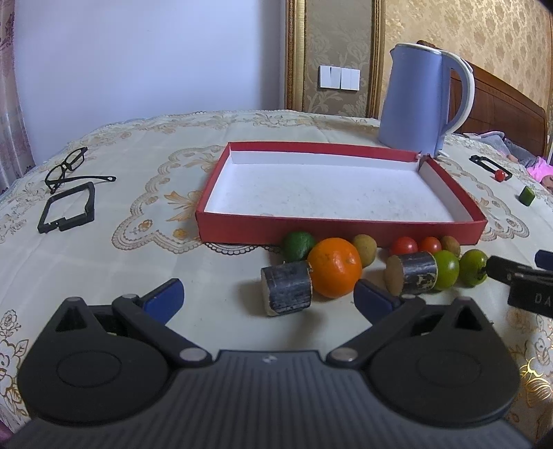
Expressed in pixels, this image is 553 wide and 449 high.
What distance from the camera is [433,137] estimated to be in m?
0.424

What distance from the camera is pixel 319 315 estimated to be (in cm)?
17.2

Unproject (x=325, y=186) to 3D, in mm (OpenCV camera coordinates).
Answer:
(70, -42, 324)

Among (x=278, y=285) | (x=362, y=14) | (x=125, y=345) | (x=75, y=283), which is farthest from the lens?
(x=362, y=14)

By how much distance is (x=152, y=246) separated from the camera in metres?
0.228

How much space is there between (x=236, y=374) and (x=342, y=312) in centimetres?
13.9

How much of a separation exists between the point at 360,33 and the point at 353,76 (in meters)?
0.191

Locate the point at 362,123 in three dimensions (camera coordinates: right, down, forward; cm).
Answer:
(25.0, -25.9, 63.4)

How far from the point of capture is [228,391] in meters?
0.047

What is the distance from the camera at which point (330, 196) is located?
0.304m

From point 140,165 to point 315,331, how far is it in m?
0.379

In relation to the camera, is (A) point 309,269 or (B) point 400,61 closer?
(A) point 309,269

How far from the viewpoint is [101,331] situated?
0.203 feet

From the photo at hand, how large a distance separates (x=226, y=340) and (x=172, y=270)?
0.270 ft

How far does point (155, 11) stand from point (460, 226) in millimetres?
1112

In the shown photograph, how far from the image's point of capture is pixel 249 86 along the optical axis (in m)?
0.914

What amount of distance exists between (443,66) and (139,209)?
56.9cm

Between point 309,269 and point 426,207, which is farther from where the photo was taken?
point 426,207

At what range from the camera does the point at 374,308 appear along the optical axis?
108 mm

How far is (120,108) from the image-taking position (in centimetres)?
84.5

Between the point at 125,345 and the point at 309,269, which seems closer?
the point at 125,345

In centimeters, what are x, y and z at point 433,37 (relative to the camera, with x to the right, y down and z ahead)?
(79.6, -88.1, 82.3)

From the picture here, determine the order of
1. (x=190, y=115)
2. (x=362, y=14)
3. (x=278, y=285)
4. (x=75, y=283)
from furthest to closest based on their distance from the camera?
1. (x=362, y=14)
2. (x=190, y=115)
3. (x=75, y=283)
4. (x=278, y=285)
